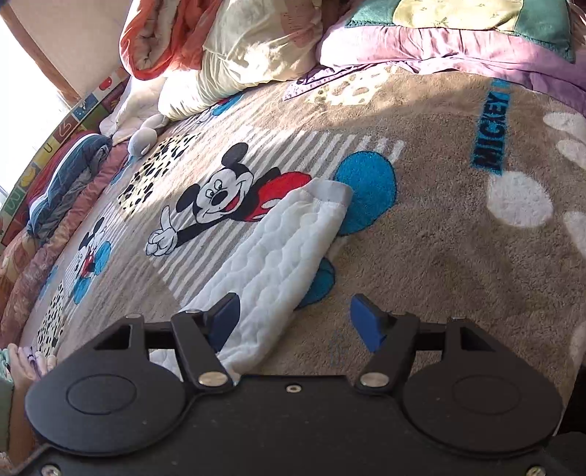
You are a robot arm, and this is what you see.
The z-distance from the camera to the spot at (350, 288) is 21.2 centimetres.
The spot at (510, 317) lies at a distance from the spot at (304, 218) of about 19.5 centimetres.
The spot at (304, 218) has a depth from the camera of 25.4 centimetres.
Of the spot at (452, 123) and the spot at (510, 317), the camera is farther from the spot at (452, 123).
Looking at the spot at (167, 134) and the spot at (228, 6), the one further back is the spot at (167, 134).
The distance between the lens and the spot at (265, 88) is 56.8 centimetres.
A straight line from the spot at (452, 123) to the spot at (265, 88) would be 45.3 centimetres long.
